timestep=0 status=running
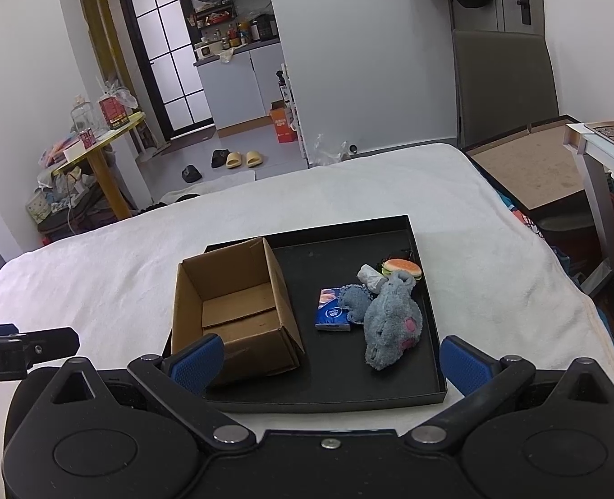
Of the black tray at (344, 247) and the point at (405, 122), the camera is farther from the point at (405, 122).
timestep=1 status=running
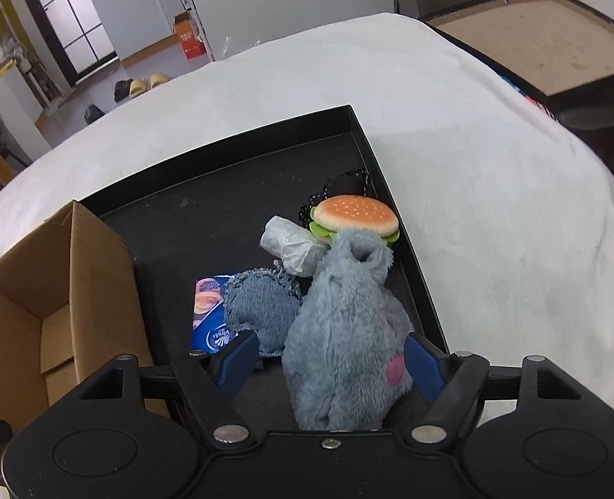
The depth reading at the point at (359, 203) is 19.1 centimeters.
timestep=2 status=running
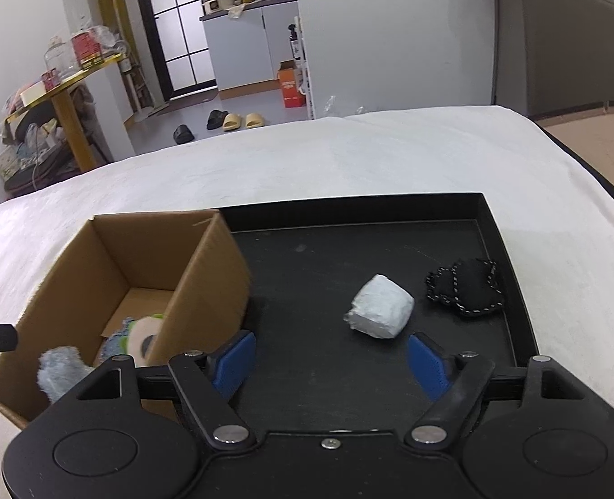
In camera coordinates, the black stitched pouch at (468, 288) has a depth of 22.0 centimeters.
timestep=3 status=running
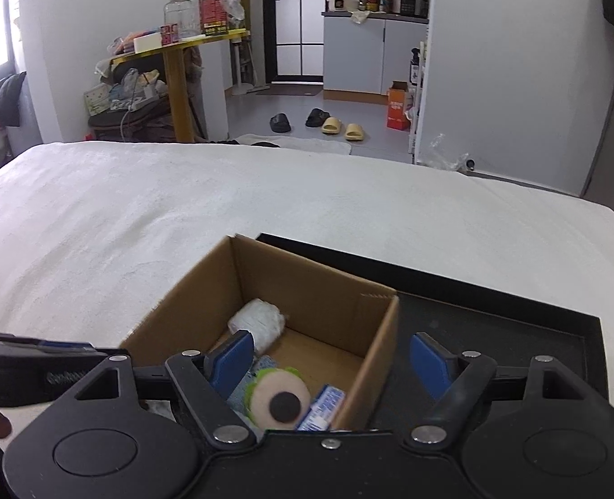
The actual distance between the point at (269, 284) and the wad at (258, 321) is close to 3.0 centimeters.
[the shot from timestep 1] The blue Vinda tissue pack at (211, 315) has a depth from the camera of 19.5 centimeters.
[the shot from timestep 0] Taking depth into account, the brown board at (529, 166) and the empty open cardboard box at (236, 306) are 66.2 centimeters apart.
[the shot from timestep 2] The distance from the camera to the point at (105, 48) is 74.1 centimeters.
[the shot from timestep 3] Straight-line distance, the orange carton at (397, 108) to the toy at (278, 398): 178.1 centimeters.
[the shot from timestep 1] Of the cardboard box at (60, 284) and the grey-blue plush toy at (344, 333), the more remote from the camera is the cardboard box.
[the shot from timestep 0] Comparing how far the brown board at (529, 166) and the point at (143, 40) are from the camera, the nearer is the brown board at (529, 166).
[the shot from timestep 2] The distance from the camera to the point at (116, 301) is 26.7 centimeters.
